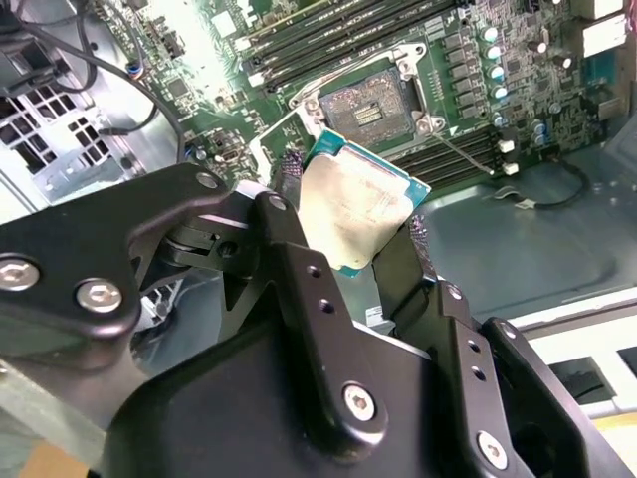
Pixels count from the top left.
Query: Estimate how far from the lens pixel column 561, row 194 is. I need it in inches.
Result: Roughly 11.0 inches
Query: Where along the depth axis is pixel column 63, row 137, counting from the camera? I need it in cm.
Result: Roughly 28.2 centimetres
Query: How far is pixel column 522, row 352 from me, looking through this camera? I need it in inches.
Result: Roughly 4.0 inches
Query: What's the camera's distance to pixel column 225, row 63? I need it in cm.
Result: Roughly 27.8 centimetres
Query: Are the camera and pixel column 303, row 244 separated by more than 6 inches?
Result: No
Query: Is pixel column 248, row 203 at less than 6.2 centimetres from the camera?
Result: No
